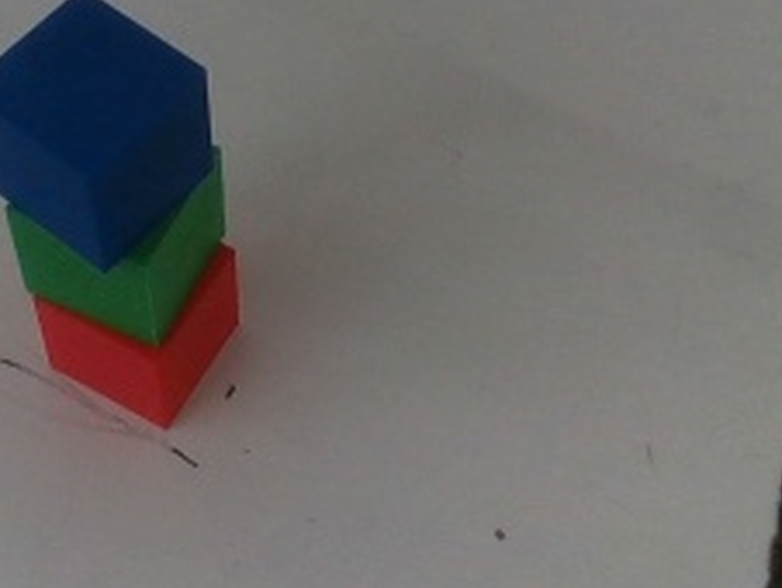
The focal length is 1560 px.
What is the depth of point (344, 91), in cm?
62.4
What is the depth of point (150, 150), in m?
0.440
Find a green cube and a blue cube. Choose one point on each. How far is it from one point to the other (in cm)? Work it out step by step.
Green cube: pixel (129, 295), depth ≈ 48.1 cm
Blue cube: pixel (91, 102), depth ≈ 43.8 cm
Offset in the image plane ≈ 6.0 cm
Depth offset = 48.1 - 43.8 = 4.3 cm
Straight-line distance = √(offset in the image plane² + depth offset²) = √(6.0² + 4.3²) = 7.4 cm
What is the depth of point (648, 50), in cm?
63.2
